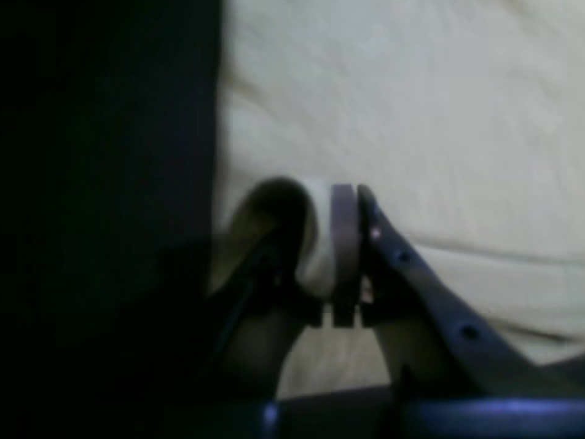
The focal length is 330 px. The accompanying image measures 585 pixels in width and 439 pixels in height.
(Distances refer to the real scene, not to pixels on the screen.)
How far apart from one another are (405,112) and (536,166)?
0.132m

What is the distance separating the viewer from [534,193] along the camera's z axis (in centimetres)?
24.0

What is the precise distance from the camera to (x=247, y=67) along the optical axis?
0.566 feet

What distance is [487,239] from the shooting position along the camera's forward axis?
0.218m

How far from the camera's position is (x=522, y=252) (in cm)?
22.7

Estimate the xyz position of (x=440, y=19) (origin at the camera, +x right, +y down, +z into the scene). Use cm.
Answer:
(10.2, -13.9, 22.0)

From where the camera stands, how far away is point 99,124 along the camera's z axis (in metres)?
0.148

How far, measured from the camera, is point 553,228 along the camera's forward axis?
0.797ft

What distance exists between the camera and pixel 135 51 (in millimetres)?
156

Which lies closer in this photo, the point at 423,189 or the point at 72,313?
the point at 72,313

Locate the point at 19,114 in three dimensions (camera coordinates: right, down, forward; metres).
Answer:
(-0.102, -0.040, 0.141)

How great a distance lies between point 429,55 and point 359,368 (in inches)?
7.87

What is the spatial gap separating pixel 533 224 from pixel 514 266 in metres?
0.042

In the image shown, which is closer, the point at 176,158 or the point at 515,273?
the point at 176,158

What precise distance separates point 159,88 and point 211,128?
0.026 m

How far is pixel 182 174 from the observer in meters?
0.155

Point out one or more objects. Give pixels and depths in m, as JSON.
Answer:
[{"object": "T-shirt", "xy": [459, 151], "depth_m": 0.216}, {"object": "black table cover", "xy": [61, 182], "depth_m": 0.142}]
